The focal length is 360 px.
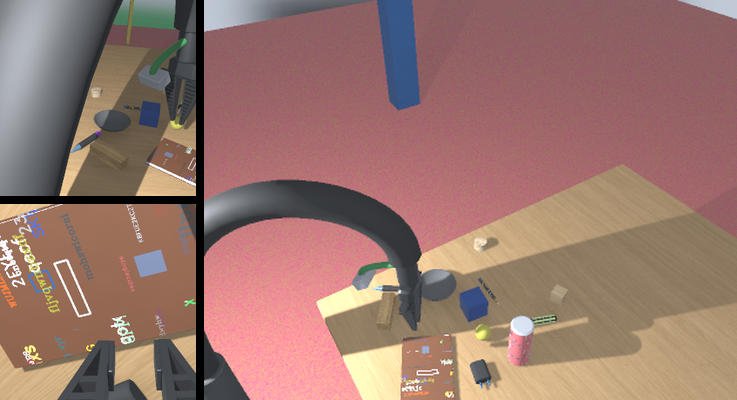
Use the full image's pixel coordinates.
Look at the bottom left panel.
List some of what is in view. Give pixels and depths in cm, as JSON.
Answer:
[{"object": "book", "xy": [91, 269], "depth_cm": 26.0}]

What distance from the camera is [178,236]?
0.24m

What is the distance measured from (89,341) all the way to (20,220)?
10.8cm

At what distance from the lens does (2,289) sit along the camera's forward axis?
0.911 feet

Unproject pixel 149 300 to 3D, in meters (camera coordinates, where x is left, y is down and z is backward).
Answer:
(-0.038, -0.001, -0.267)

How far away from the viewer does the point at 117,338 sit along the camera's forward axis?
290mm

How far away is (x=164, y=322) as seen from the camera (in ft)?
0.91

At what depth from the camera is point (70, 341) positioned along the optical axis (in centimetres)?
29.7

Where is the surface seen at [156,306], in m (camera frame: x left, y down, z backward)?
(-0.044, 0.003, -0.269)

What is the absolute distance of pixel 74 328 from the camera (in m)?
0.29

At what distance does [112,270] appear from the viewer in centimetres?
25.8

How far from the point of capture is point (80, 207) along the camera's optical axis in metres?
0.24
